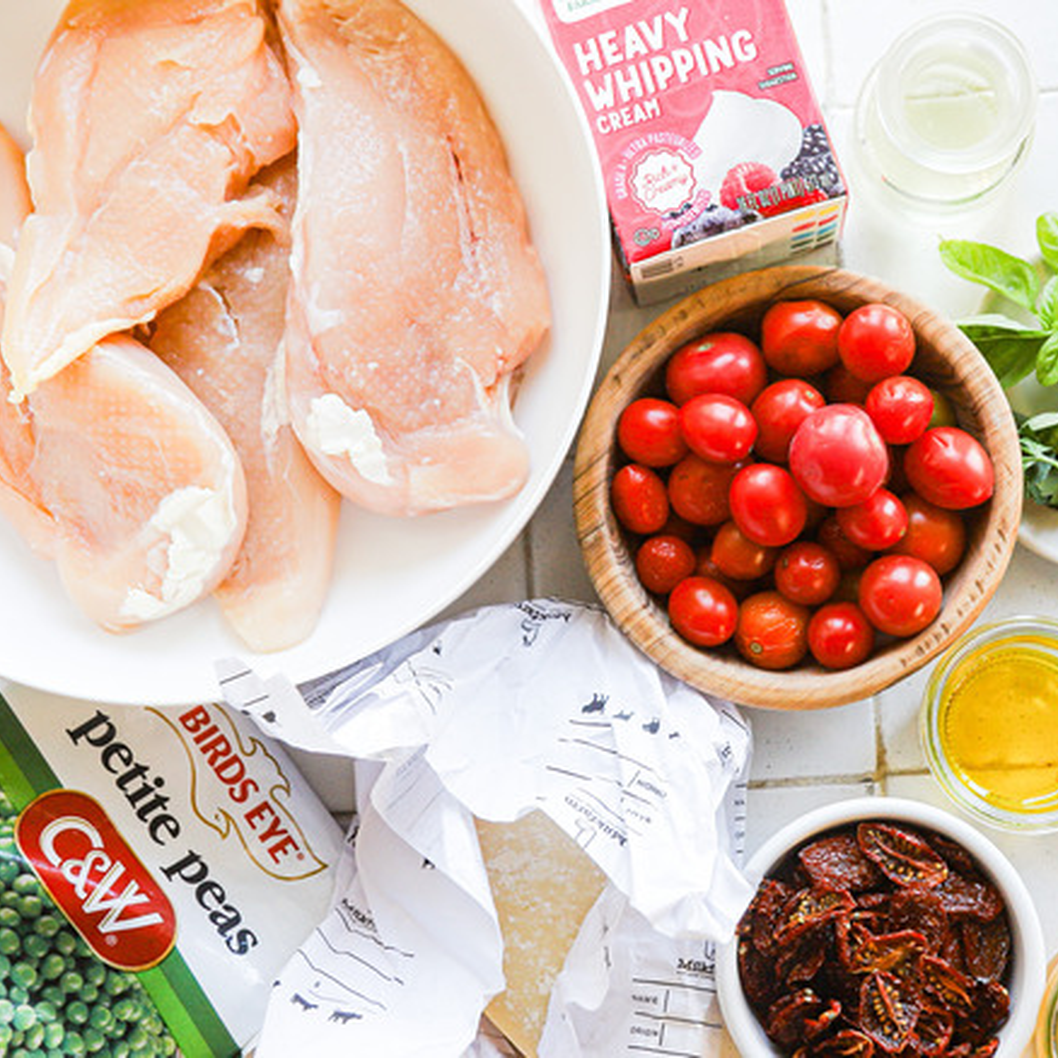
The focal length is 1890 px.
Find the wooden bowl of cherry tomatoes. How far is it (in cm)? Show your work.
Position in the image: (795, 489)
Opposite edges: (597, 590), (998, 387)
Size in the image = √((998 − 597)² + (590 − 387)²) = 449 px
True size ≈ 13.5 cm
Distance = focal length × true size ÷ size in the image = 1890 × 13.5 ÷ 449 = 56.8 cm
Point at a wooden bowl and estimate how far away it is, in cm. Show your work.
Position in the image: (742, 315)
Opposite edges: (588, 566), (1008, 407)
Size in the image = √((1008 − 588)² + (566 − 407)²) = 449 px
True size ≈ 13.5 cm
Distance = focal length × true size ÷ size in the image = 1890 × 13.5 ÷ 449 = 56.8 cm
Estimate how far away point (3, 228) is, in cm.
52.8
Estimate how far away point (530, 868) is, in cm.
57.4
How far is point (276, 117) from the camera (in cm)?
52.9
